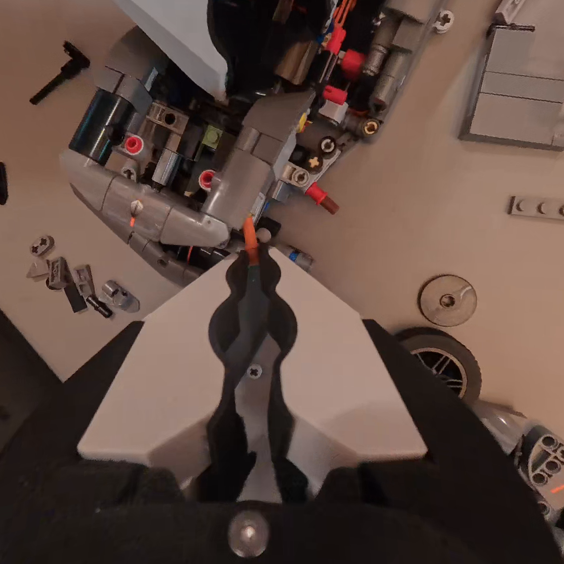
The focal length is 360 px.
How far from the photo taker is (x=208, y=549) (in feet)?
0.153

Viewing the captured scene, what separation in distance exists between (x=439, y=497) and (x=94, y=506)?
54 mm

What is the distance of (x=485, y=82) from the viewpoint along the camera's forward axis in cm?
15.4

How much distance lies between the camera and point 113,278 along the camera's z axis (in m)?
0.197

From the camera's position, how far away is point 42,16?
0.186m

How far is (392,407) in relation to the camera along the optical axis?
7.4cm

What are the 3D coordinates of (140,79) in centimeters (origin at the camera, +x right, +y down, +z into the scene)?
(-5.1, -7.2, 12.4)

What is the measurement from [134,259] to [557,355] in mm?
210

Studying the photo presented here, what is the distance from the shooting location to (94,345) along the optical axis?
20.3 cm

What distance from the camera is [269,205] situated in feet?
0.589

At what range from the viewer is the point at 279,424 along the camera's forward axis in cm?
7.6

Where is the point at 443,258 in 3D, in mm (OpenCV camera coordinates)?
(72, -11, 172)

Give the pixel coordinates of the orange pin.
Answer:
[249, 235]

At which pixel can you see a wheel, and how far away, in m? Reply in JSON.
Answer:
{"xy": [442, 362], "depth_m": 0.166}
